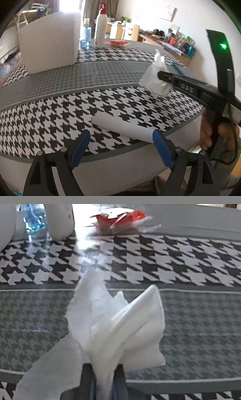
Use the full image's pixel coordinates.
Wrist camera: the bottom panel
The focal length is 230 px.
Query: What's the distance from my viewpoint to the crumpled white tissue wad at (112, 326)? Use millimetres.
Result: About 109 millimetres
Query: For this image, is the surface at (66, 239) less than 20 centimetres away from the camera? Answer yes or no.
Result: No
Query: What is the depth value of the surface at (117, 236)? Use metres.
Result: About 0.330 metres
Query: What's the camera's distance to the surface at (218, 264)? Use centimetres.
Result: About 27.3 centimetres
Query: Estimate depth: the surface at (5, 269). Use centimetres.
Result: About 28.0 centimetres
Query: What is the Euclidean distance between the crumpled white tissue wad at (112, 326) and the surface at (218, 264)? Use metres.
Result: About 0.217 metres
